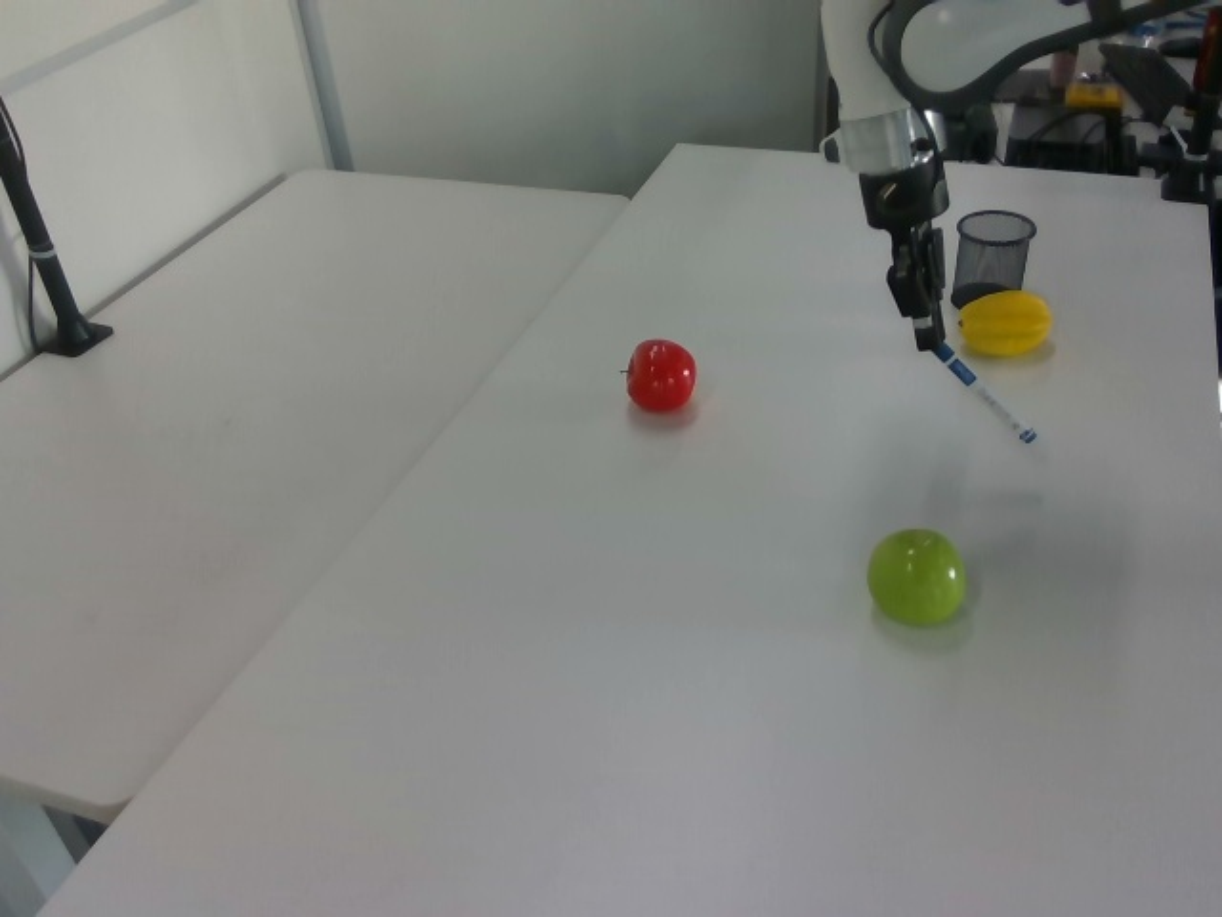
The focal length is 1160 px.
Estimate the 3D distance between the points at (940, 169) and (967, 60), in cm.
17.7
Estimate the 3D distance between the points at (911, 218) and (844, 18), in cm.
18.2
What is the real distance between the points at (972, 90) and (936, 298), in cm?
26.1
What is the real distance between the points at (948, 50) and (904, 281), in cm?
22.6
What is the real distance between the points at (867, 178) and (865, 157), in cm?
4.4
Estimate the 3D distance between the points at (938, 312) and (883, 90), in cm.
22.7
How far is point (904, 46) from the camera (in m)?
0.882
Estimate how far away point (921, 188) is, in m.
1.026
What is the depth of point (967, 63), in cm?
86.6
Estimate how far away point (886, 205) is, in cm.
103.9
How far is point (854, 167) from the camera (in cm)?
104.2
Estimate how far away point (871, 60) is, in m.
0.980
